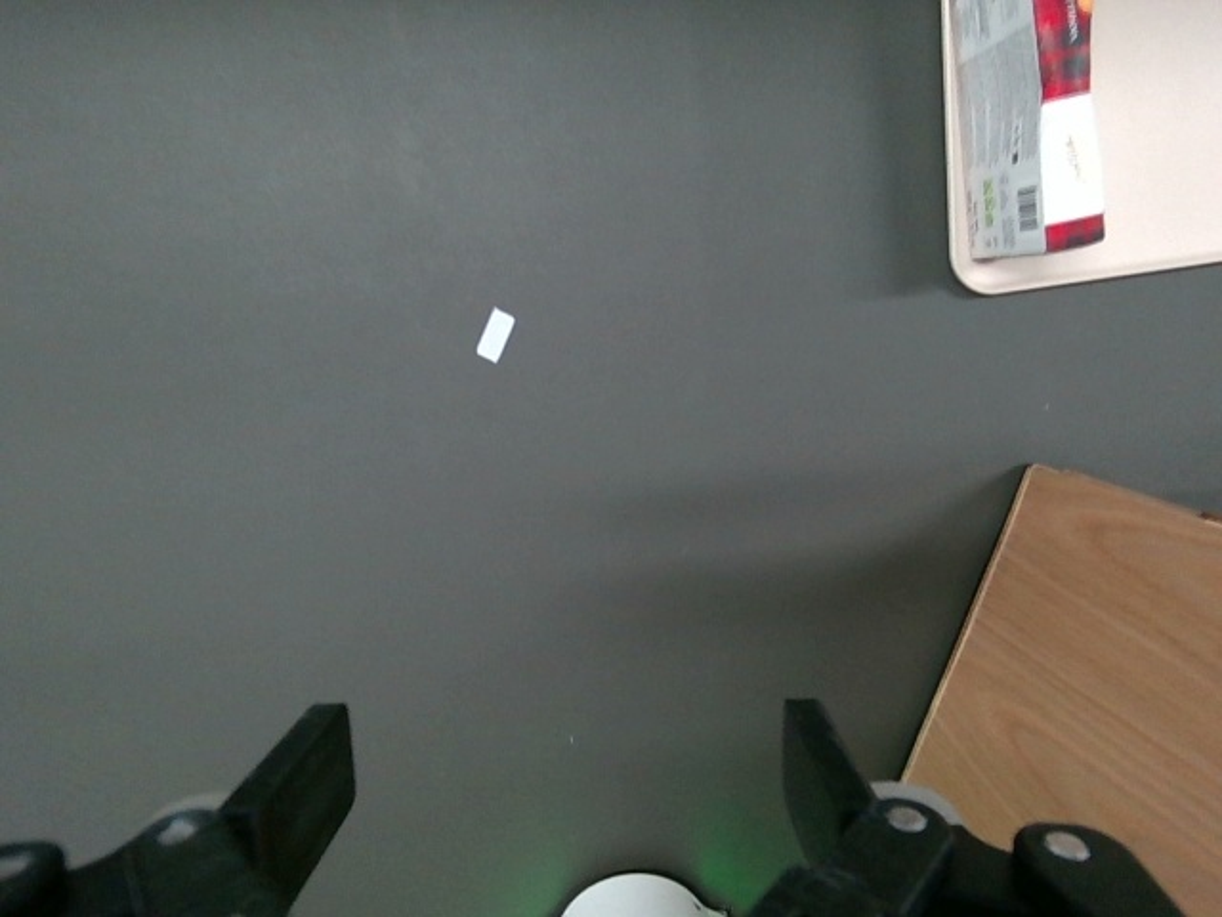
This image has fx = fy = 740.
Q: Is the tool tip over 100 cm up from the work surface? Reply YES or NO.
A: NO
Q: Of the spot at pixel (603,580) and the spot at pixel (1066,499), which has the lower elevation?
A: spot at pixel (603,580)
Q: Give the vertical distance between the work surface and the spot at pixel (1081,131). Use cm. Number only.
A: 9.7
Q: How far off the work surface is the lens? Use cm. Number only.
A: 57.8
